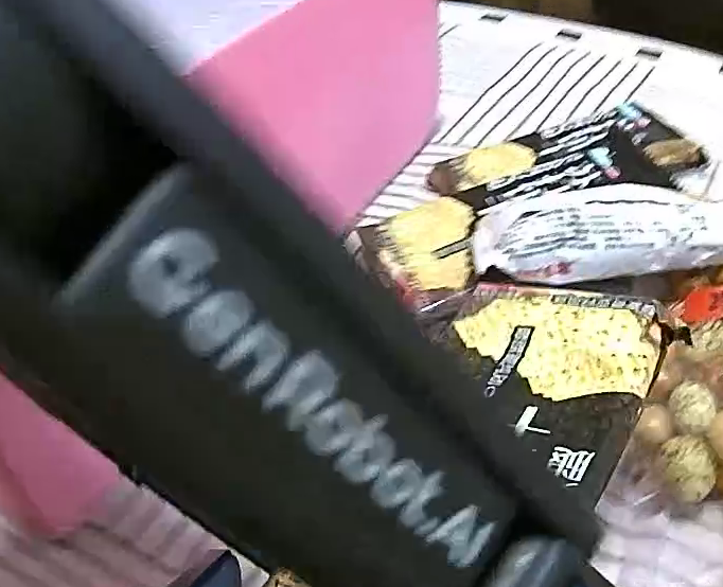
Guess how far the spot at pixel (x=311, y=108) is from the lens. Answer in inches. about 10.5 in
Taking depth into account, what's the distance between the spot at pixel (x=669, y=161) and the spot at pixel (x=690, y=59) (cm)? about 20.2 cm
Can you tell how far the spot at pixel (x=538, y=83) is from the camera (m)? about 0.456 m
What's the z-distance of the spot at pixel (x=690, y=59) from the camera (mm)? about 487 mm
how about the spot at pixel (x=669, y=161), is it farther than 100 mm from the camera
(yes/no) yes
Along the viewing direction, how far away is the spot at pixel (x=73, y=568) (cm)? about 22.8 cm
